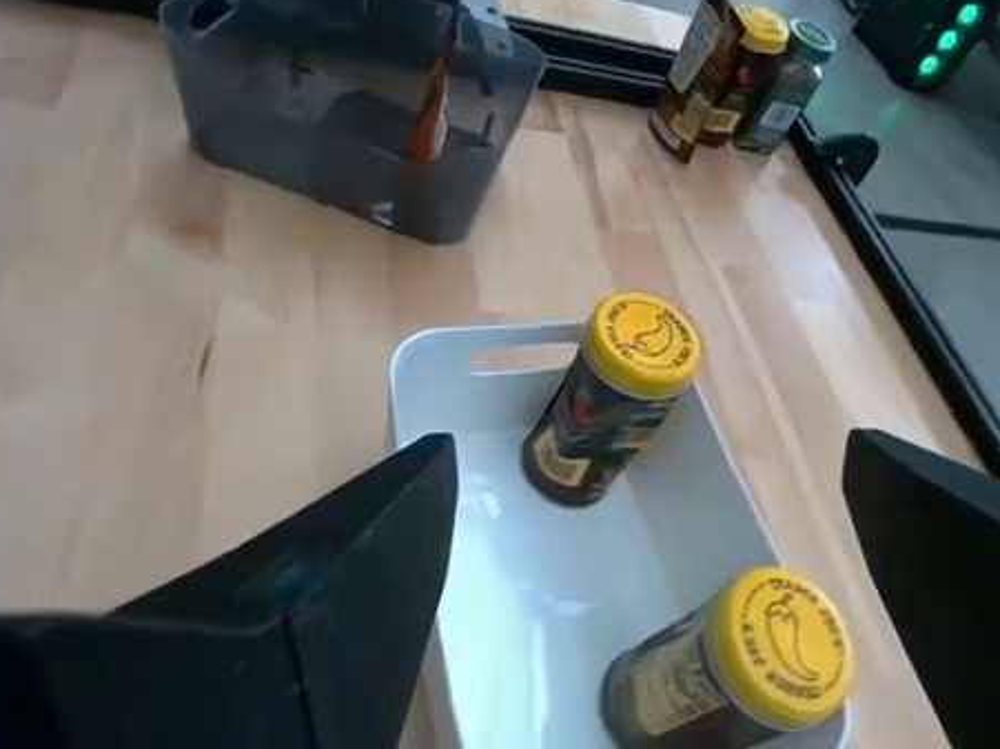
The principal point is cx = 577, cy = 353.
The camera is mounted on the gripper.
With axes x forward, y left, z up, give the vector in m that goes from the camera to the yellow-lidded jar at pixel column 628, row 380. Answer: (0.286, -0.022, -0.014)
